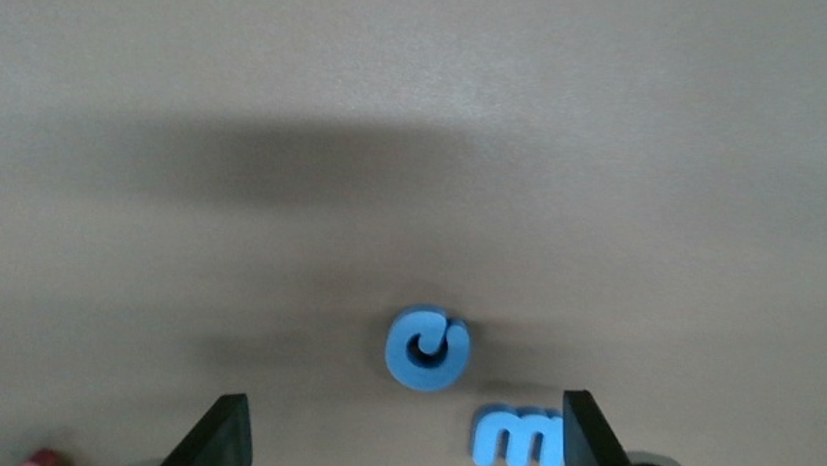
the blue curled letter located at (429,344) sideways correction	0.006 m right
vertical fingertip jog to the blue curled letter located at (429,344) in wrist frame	0.002 m up
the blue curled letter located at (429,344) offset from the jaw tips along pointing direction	0.040 m
